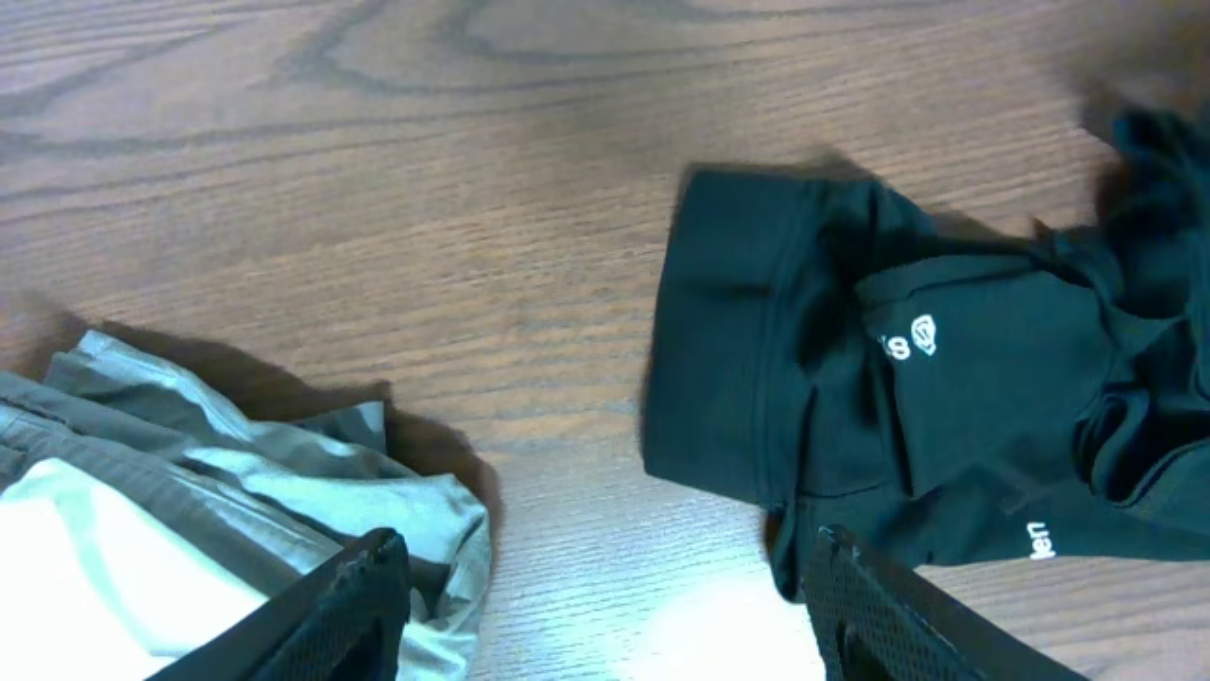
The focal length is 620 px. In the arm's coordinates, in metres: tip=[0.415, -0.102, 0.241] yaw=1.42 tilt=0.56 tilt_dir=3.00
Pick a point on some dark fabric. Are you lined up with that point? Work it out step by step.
Dark fabric: at (934, 390)
Where the gripper would land: (610, 448)
Error right in the image ≈ 0.143 m
Error up in the image ≈ 0.031 m
Image right, in the arm's axes = (cos(yaw), sin(yaw)) = (cos(1.42), sin(1.42)) = (0.150, 0.989)
Image up, in the arm's axes = (-sin(yaw), cos(yaw)) = (-0.989, 0.150)
Move = error right * image right + error up * image up = 0.143 * (0.150, 0.989) + 0.031 * (-0.989, 0.150) = (-0.009, 0.146) m
Target = tip + move = (0.415, -0.102) + (-0.009, 0.146) = (0.406, 0.044) m
Distance to move = sqrt((-0.009)^2 + 0.146^2) = 0.146 m
Lined up (within 0.02 m)? 0.146 >= 0.02, so no
